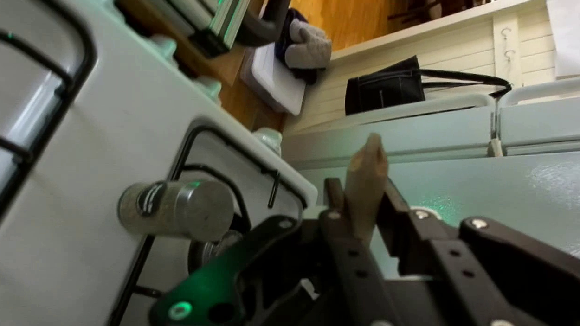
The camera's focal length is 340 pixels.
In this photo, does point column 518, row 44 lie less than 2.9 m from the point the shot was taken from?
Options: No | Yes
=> Yes
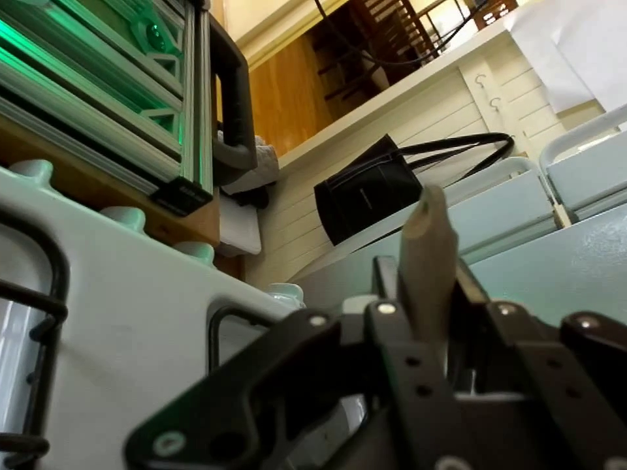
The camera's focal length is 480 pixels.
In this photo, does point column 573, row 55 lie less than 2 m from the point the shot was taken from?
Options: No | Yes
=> Yes
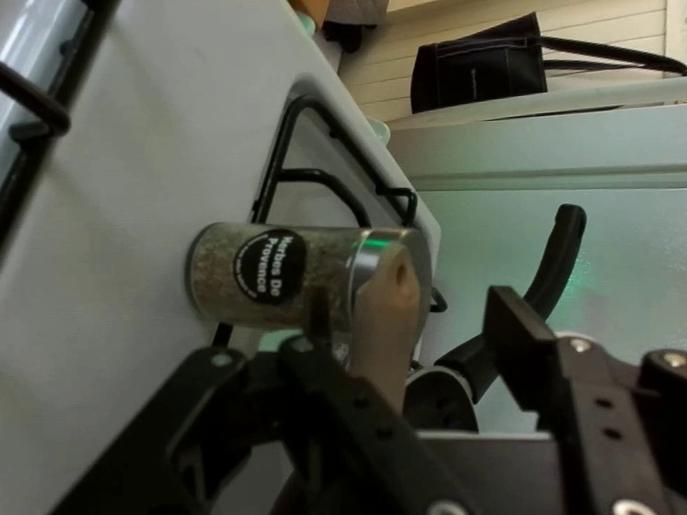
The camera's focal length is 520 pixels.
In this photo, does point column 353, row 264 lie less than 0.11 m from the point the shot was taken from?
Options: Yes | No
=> No
